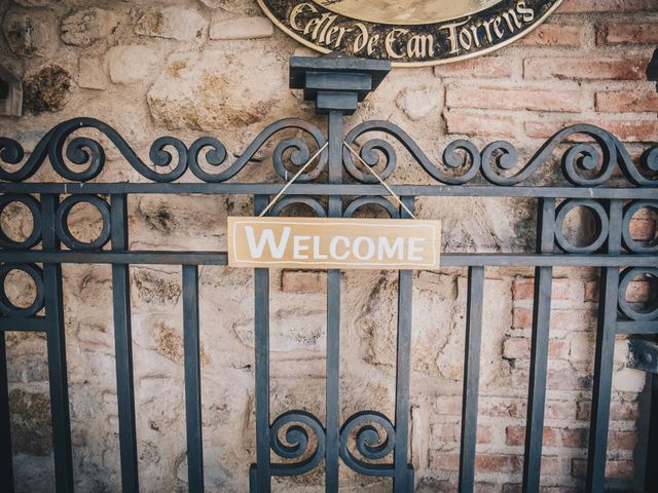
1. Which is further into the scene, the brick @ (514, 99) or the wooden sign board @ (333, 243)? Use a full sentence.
Between the brick @ (514, 99) and the wooden sign board @ (333, 243), the greater distance from the camera belongs to the brick.
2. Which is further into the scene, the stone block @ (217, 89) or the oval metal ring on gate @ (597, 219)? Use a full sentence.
Between the stone block @ (217, 89) and the oval metal ring on gate @ (597, 219), the greater distance from the camera belongs to the stone block.
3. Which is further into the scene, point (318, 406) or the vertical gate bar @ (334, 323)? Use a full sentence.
Between point (318, 406) and the vertical gate bar @ (334, 323), the greater distance from the camera belongs to point (318, 406).
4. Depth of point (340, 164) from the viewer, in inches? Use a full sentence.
The distance from the camera to point (340, 164) is 34.1 in.
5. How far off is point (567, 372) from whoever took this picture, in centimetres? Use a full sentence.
The estimated depth of point (567, 372) from the camera is 108.5 cm.
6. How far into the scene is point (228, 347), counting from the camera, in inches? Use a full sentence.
The depth of point (228, 347) is 43.2 in.
